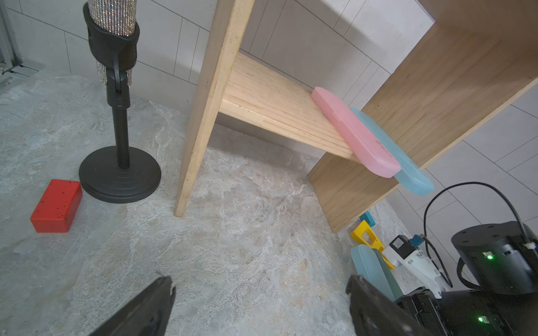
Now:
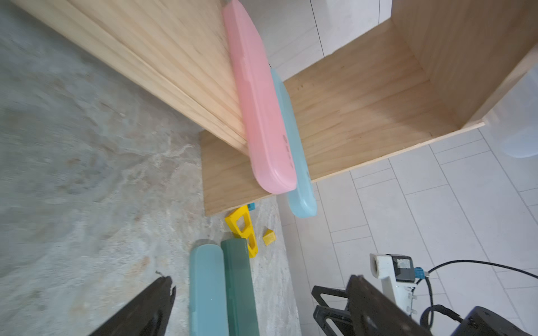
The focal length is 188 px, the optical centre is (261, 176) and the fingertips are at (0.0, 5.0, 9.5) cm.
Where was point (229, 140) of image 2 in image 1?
[342, 154]
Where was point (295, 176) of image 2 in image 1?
[397, 162]
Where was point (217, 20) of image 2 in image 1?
[311, 101]
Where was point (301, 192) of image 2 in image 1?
[409, 173]
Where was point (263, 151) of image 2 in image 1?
[366, 151]
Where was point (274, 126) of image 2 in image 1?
[366, 136]
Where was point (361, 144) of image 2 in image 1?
[455, 119]
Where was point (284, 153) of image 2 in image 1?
[381, 150]
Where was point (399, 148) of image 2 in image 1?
[499, 104]
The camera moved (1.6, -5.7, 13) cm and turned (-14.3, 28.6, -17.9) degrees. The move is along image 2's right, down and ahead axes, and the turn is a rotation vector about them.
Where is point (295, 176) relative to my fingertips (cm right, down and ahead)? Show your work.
In image 1: (397, 162)
Lens distortion: small
Corrected for the turn = (397, 162) rotated by (14.3, -28.6, 17.9) degrees = (292, 143)
Parallax in y = 143 - 176 = -33 px
Pixels from centre = 143 - 176 = -33 px
Depth = (focal length × move down - pixels from centre × move ahead) / parallax = (188 × (-5.7) - (-33) × 13) / (-33) = (-1071.6 - (-429)) / (-33) = -642.6 / (-33) = 19.5 cm
Right of the camera = (x - centre x) × depth / focal length = (295 - 261) × 19.5 / 188 = 3.5 cm
Down from the camera = (y - centre y) × depth / focal length = (176 - 176) × 19.5 / 188 = 0.0 cm
Offset = (right, down, depth) - fingertips = (3.5, 0.0, 19.5) - (0.0, 5.0, 9.5) = (3.5, -5.0, 10.0) cm
Would the fingertips close on that exact spot? no
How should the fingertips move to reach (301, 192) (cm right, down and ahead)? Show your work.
In image 1: (409, 173)
Lens distortion: small
Corrected for the turn = (409, 173) rotated by (14.3, -28.6, 17.9) degrees = (296, 155)
Parallax in y = 155 - 192 = -37 px
Pixels from centre = 155 - 176 = -21 px
Depth = (focal length × move down - pixels from centre × move ahead) / parallax = (188 × (-5.7) - (-21) × 13) / (-37) = (-1071.6 - (-273)) / (-37) = -798.6 / (-37) = 21.6 cm
Right of the camera = (x - centre x) × depth / focal length = (301 - 261) × 21.6 / 188 = 4.6 cm
Down from the camera = (y - centre y) × depth / focal length = (192 - 176) × 21.6 / 188 = 1.8 cm
Offset = (right, down, depth) - fingertips = (4.6, 1.8, 21.6) - (0.0, 5.0, 9.5) = (4.6, -3.2, 12.1) cm
Would the fingertips close on that exact spot? no
